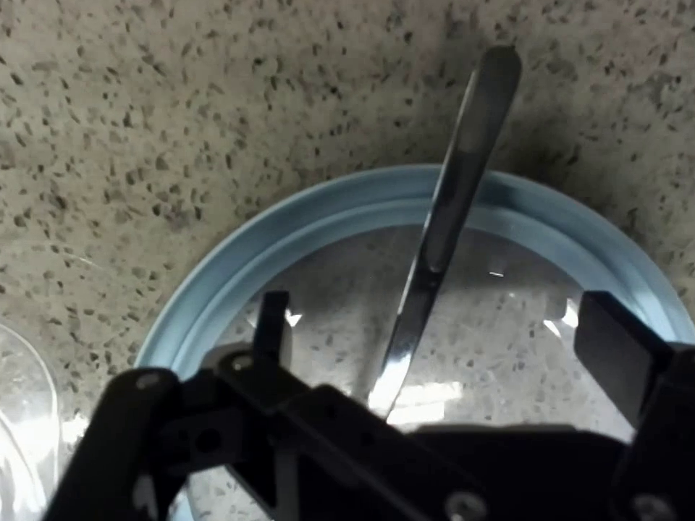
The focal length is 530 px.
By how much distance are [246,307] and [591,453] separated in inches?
4.21

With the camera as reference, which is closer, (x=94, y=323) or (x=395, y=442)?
(x=395, y=442)

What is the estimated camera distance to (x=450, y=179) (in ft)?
0.49

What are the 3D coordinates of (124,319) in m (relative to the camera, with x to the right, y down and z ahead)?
(-0.070, 0.018, 0.164)

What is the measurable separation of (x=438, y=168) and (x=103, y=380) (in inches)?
4.86

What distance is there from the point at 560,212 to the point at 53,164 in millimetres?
153

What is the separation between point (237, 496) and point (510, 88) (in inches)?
5.98

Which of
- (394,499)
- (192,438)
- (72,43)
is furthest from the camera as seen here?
(72,43)

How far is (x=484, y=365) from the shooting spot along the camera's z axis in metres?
0.18

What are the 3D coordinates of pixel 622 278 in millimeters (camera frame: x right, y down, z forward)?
(87, 6, 170)

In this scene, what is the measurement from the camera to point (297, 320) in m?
0.17

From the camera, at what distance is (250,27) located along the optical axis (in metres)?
0.15

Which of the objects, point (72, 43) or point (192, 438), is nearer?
point (192, 438)

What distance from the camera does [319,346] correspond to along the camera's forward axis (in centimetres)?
17.2

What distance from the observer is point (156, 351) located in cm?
16.4

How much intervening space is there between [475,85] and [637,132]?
0.07 m

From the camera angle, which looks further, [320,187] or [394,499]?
[320,187]

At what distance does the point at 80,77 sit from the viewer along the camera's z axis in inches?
5.97

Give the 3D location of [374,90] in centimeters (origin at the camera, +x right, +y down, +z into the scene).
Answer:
(0.8, -5.2, 16.1)

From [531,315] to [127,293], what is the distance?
12.9 centimetres

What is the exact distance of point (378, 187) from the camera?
0.16 meters

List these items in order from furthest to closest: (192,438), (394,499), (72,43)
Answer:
1. (72,43)
2. (192,438)
3. (394,499)

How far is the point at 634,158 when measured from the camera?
172 mm
